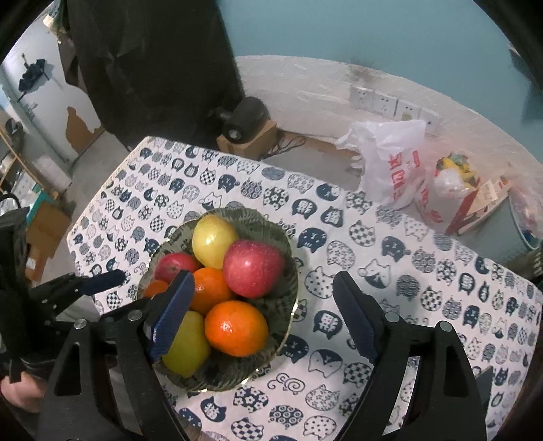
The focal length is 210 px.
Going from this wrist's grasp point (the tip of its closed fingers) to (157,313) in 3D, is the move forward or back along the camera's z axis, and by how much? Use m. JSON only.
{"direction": "back", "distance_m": 0.057}

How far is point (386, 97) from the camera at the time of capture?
20.33 inches

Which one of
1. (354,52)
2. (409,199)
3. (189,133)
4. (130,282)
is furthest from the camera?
(189,133)

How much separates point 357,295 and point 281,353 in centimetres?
17.6

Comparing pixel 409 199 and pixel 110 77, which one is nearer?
pixel 110 77

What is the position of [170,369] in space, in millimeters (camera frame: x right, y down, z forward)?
(-103, 168, 173)

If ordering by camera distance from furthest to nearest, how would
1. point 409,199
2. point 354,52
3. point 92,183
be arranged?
point 92,183 > point 409,199 > point 354,52

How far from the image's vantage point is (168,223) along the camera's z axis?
0.378m

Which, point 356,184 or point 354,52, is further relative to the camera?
point 356,184

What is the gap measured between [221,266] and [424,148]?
2.284 feet

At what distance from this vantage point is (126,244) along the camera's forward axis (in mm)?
369

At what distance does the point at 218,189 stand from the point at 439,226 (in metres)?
0.669

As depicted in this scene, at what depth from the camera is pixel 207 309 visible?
0.709ft

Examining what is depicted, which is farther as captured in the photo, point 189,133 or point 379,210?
point 189,133

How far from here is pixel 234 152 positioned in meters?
0.862

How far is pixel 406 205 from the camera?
2.117 ft

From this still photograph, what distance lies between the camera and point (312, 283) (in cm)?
24.4

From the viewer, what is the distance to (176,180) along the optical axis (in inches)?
16.65

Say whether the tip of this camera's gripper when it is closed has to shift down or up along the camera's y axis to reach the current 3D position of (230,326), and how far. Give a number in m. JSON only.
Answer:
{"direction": "down", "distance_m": 0.065}

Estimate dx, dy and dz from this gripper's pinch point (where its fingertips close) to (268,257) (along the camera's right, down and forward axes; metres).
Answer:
(0.005, 0.001, 0.075)

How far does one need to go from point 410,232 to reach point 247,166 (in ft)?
0.959

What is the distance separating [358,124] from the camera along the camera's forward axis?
56.1 centimetres

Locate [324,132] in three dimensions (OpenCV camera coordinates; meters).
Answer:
(0.264, -0.371, 0.810)

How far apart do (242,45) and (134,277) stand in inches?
34.76

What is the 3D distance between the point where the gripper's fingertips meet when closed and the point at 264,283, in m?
0.075

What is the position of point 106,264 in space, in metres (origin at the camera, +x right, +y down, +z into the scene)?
(-0.327, 0.095, 0.343)

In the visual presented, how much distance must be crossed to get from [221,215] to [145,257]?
0.190 meters
